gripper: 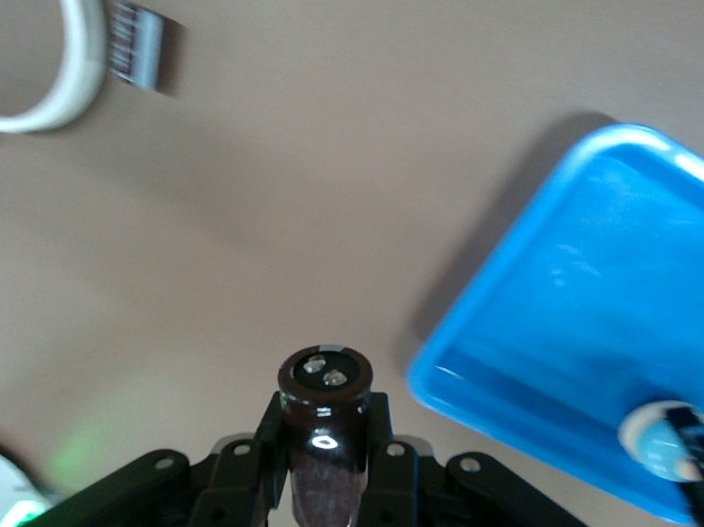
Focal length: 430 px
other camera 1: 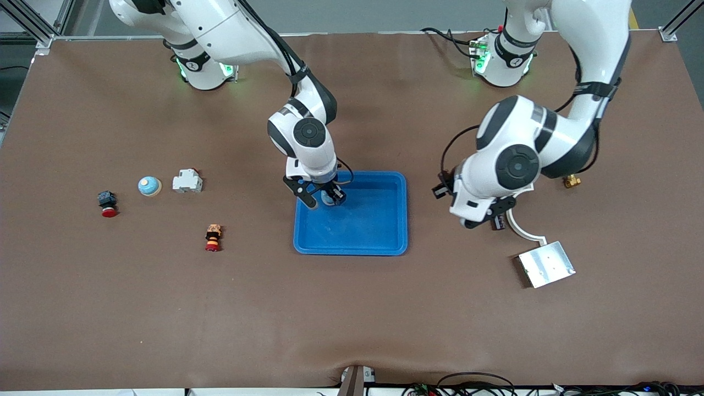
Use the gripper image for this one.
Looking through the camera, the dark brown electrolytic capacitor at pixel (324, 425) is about 0.129 m away.
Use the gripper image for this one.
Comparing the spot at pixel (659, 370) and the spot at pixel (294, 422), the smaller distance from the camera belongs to the spot at pixel (294, 422).
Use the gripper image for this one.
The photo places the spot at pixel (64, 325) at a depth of 0.415 m.
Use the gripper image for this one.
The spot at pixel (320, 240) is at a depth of 0.348 m.
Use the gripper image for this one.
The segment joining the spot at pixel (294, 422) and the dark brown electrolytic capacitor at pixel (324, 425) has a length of 0.010 m.
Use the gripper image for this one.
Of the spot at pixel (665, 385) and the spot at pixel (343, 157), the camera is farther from the spot at pixel (665, 385).
